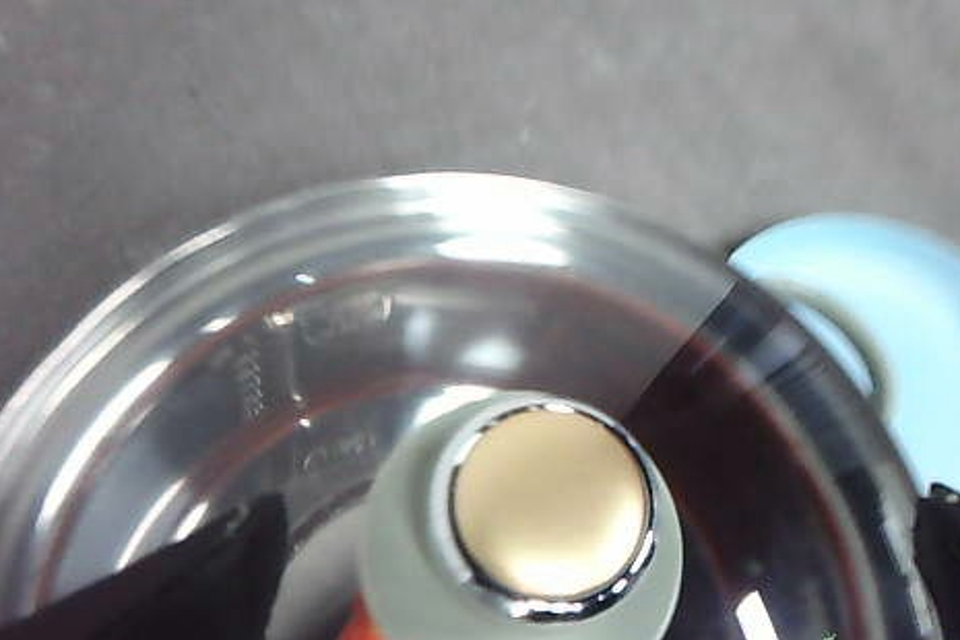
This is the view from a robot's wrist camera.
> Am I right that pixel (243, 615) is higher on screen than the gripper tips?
No
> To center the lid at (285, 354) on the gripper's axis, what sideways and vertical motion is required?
Left 3.6 inches; down 1.1 inches
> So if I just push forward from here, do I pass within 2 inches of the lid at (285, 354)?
No
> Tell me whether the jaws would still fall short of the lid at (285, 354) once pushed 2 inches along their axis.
Yes
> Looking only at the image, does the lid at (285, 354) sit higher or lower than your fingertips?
Higher
